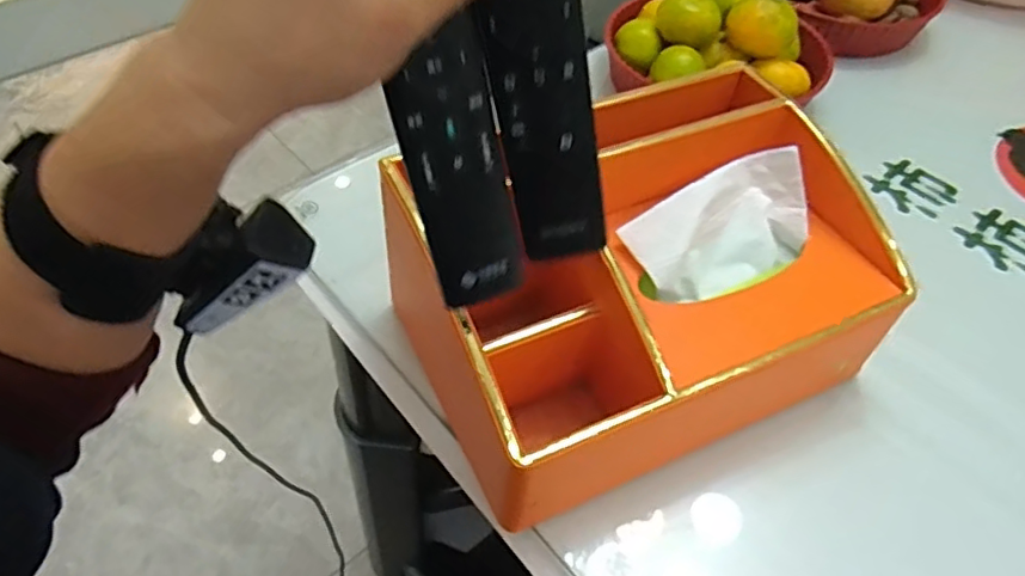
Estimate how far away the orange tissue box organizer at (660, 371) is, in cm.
43.1
